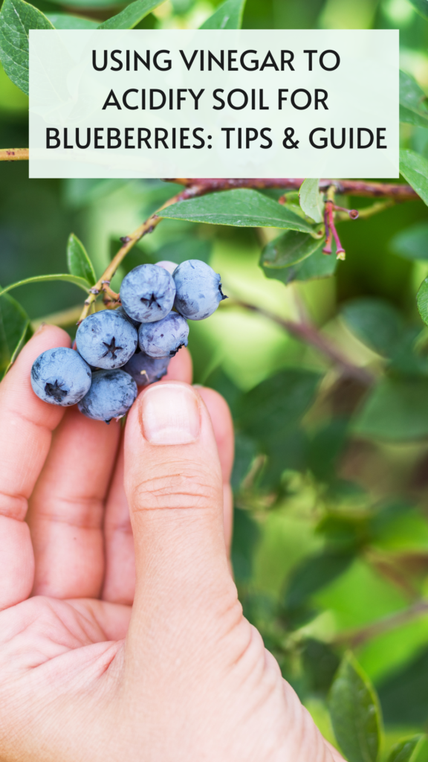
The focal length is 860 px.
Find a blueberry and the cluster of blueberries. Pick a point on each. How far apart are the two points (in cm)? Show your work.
Blueberry: pixel (107, 339), depth ≈ 21.8 cm
Cluster of blueberries: pixel (128, 340), depth ≈ 22.1 cm
Difference across the image ≈ 0.5 cm
Depth difference = 22.1 − 21.8 = 0.3 cm
Total distance = √(difference across the image² + depth difference²) = √(0.5² + 0.3²) = 0.6 cm
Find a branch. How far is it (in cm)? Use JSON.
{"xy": [297, 182], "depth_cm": 25.6}
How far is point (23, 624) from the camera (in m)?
0.25
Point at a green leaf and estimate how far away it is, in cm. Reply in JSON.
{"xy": [237, 211], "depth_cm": 21.9}
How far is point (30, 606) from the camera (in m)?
0.26
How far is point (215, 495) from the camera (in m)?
0.24
